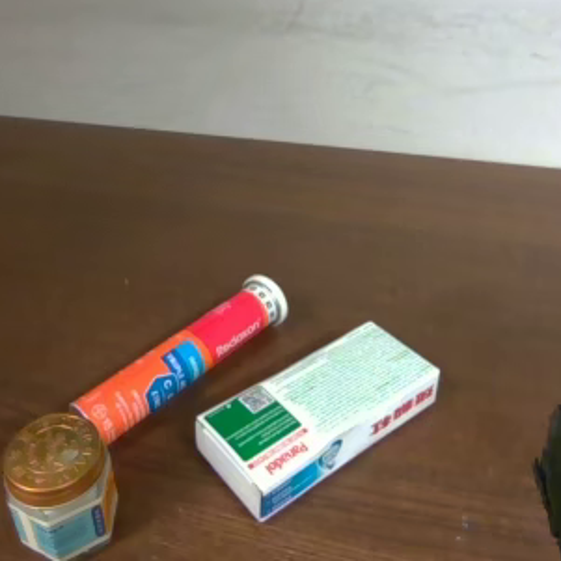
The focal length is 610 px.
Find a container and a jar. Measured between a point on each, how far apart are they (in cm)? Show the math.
Container: pixel (280, 437), depth ≈ 27.5 cm
Jar: pixel (60, 487), depth ≈ 22.9 cm
Difference in the image plane ≈ 8.6 cm
Depth difference = 27.5 - 22.9 = 4.6 cm
Distance = √(difference in the image plane² + depth difference²) = √(8.6² + 4.6²) = 9.8 cm
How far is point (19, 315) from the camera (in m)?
0.399
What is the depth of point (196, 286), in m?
0.425
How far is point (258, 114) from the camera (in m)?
0.643
